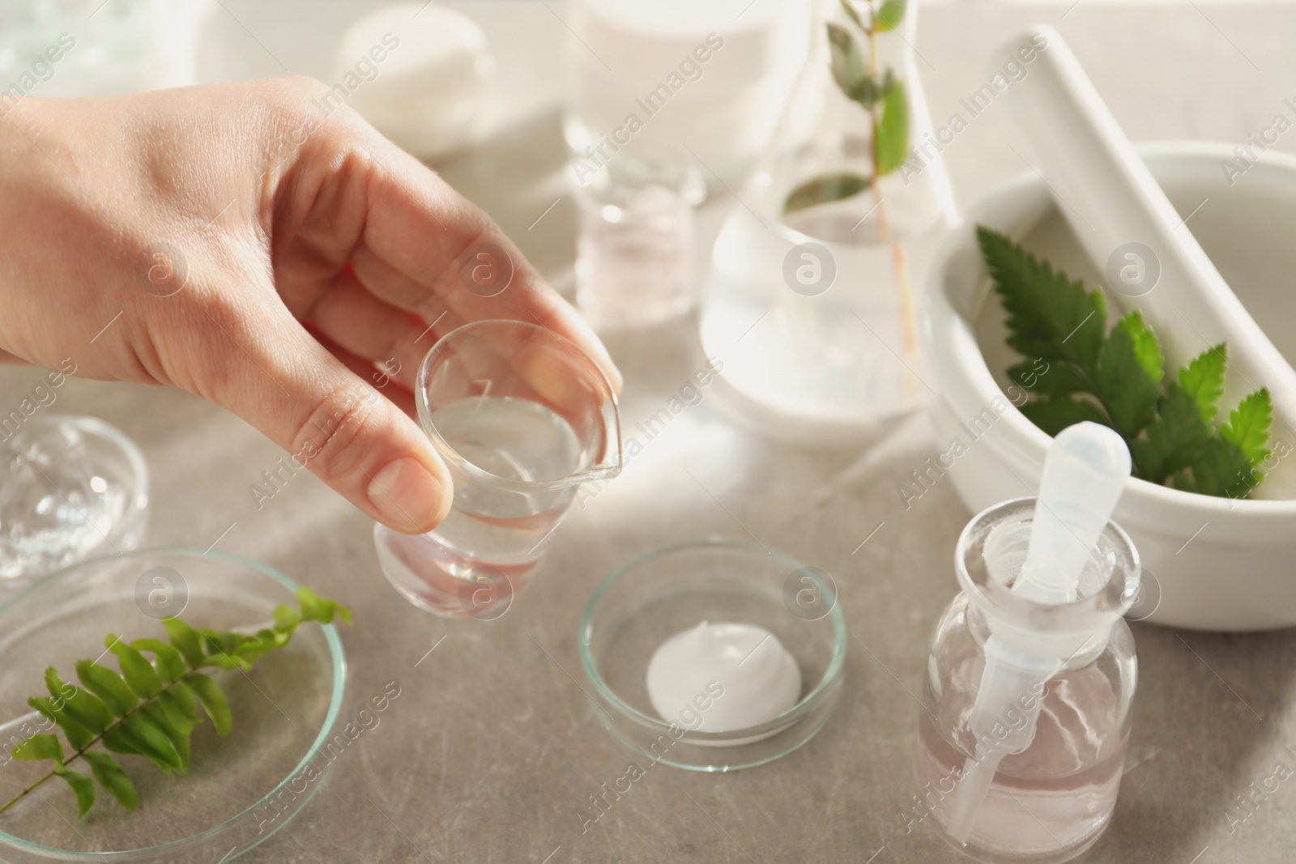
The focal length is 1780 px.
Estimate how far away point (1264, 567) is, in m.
0.32
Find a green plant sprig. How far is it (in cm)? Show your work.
Location: (1125, 381)
Edges: (978, 241), (1257, 482)
Span in the image = sqrt((1257 - 978)**2 + (482 - 241)**2) = 369 px
True span ~ 7.2 cm
Depth = focal length * true span / span in the image = 1780 * 7.2 / 369 = 34.7 cm
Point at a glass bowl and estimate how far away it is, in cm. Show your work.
Location: (716, 600)
Edges: (581, 652), (846, 636)
Span in the image = sqrt((846 - 581)**2 + (652 - 636)**2) = 265 px
True span ~ 5.4 cm
Depth = focal length * true span / span in the image = 1780 * 5.4 / 265 = 36.3 cm
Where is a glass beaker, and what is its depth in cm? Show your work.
Location: (500, 462)
Edges: (446, 613), (550, 330)
Span in the image = sqrt((550 - 446)**2 + (613 - 330)**2) = 302 px
True span ~ 5.7 cm
Depth = focal length * true span / span in the image = 1780 * 5.7 / 302 = 33.6 cm
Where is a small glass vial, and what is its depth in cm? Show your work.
Location: (637, 242)
Edges: (624, 328), (648, 161)
Span in the image = sqrt((648 - 624)**2 + (328 - 161)**2) = 169 px
True span ~ 4.1 cm
Depth = focal length * true span / span in the image = 1780 * 4.1 / 169 = 43.2 cm
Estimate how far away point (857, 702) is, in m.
0.35
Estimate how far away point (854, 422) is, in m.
0.40
